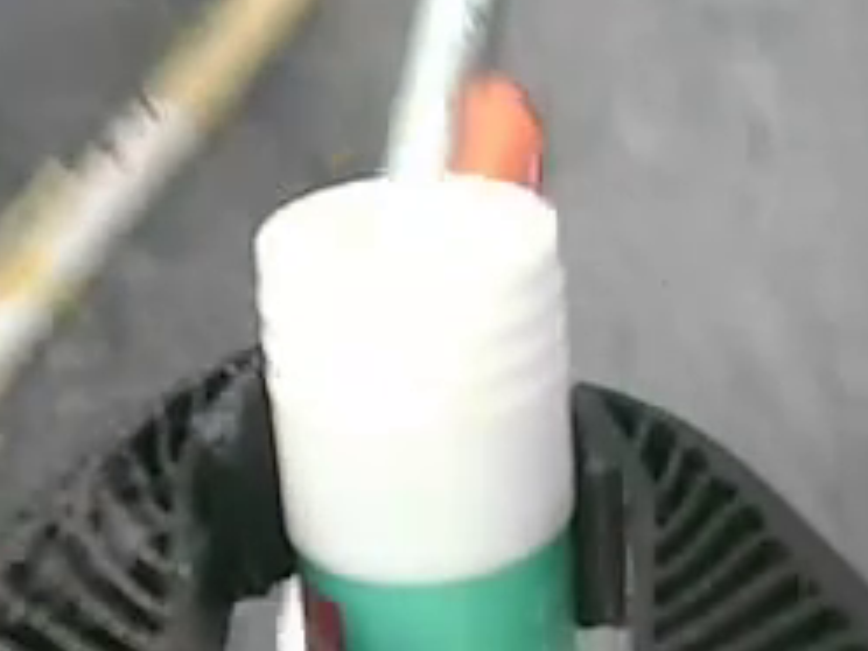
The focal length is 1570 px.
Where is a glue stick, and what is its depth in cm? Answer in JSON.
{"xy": [411, 295], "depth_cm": 10.8}
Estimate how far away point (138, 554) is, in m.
0.104
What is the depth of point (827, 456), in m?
0.290
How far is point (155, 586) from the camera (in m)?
0.103
